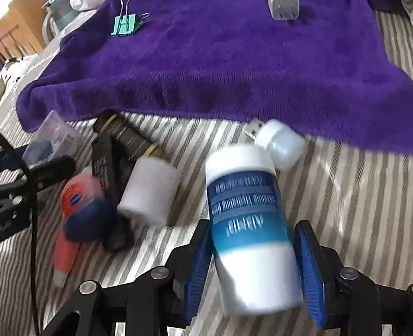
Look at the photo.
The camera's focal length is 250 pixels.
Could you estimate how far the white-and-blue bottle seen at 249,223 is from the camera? 9.1cm
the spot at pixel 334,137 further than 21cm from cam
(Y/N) N
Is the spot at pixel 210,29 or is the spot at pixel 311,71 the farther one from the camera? The spot at pixel 210,29
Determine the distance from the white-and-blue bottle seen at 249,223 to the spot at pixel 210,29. 20.6cm
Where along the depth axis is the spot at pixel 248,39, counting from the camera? 19.7cm
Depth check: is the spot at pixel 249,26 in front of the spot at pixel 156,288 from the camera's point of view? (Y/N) N
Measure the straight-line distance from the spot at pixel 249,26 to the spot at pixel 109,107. 14.9cm
